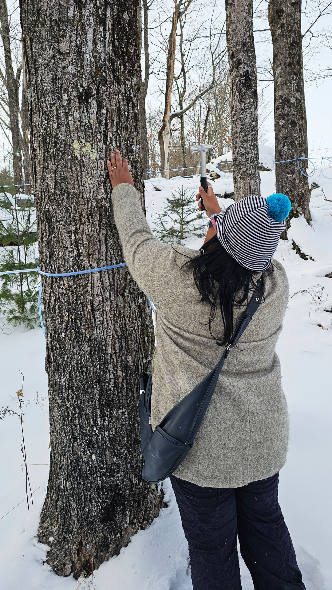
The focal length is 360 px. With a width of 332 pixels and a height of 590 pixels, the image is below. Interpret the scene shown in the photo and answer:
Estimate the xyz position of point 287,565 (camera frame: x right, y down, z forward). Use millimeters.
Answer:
(427, 953, 1264)

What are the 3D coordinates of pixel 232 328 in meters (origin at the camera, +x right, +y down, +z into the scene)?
(0.20, 0.10, 1.10)

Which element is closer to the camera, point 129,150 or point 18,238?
point 129,150

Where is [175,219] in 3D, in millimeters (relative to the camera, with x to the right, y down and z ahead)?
(243, -1840, 8711)

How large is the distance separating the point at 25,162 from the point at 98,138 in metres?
14.8

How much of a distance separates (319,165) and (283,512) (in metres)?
15.5

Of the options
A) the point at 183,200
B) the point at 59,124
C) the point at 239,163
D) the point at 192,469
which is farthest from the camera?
the point at 183,200

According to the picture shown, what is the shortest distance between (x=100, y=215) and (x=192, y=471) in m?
1.05

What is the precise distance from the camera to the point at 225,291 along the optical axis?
1.07 meters

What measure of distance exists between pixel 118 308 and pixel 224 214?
2.48 ft

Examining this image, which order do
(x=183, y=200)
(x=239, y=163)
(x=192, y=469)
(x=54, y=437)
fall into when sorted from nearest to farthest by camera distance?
(x=192, y=469) < (x=54, y=437) < (x=239, y=163) < (x=183, y=200)

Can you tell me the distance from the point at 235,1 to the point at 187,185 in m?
6.07

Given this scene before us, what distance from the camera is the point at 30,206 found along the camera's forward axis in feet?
15.8

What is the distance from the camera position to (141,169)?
1726mm

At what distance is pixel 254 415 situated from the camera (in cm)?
121

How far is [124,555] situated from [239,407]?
1067mm

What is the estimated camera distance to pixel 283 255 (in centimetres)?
596

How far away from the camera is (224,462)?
3.91 ft

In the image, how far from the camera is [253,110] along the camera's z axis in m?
4.42

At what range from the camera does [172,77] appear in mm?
12039

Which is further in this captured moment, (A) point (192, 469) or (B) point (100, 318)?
(B) point (100, 318)

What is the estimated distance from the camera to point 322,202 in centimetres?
832

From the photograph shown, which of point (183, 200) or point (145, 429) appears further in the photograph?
point (183, 200)
